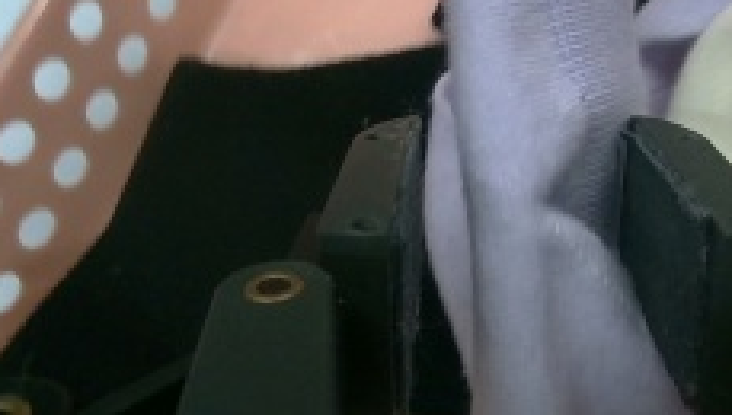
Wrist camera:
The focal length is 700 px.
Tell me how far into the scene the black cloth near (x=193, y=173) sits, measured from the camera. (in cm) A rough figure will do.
Approximately 17 cm.
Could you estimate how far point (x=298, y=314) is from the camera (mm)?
Approximately 68 mm.
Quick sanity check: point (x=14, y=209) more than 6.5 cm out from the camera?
Yes.
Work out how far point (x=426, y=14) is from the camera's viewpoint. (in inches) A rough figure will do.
Approximately 7 in.
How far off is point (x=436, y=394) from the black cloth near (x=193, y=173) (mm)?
Approximately 75 mm.
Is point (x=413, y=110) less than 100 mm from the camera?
No.
